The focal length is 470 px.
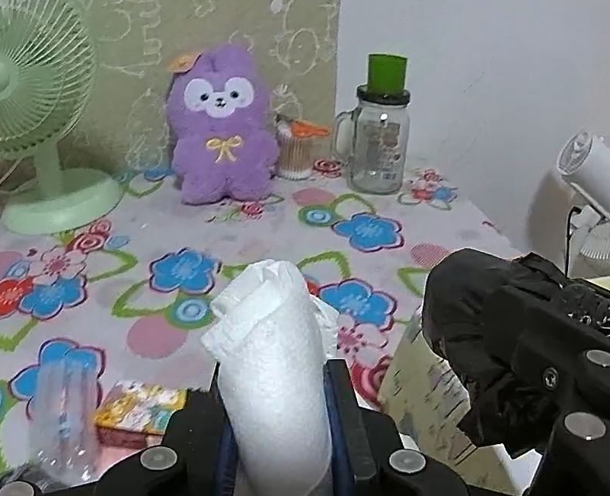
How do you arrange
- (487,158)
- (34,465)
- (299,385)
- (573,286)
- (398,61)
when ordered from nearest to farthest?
(299,385) < (573,286) < (34,465) < (398,61) < (487,158)

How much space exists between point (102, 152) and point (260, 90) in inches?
10.57

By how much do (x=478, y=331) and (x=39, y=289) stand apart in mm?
440

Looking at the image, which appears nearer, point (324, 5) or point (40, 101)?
point (40, 101)

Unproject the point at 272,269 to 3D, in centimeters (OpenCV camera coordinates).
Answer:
(-0.8, 0.5, 11.1)

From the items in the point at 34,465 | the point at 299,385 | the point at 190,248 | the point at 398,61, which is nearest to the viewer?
the point at 299,385

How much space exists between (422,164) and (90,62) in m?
0.535

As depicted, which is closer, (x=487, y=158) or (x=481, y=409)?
(x=481, y=409)

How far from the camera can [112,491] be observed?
64mm

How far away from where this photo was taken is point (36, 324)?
37.9 centimetres

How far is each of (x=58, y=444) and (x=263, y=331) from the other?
244 mm

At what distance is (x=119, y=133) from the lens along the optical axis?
663 millimetres

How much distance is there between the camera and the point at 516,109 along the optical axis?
77.9cm

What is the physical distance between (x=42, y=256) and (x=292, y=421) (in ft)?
1.619

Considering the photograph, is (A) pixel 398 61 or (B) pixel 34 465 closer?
(B) pixel 34 465

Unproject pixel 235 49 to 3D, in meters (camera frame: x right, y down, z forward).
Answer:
(-0.096, -0.283, 0.623)

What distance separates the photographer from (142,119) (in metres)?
0.661

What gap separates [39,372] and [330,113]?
57.0 centimetres

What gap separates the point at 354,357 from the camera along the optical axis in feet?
1.233

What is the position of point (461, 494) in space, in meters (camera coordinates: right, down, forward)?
(0.025, 0.039, 0.065)

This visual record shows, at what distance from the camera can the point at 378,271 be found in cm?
48.3

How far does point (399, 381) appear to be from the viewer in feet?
0.946

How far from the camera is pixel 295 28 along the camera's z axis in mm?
641
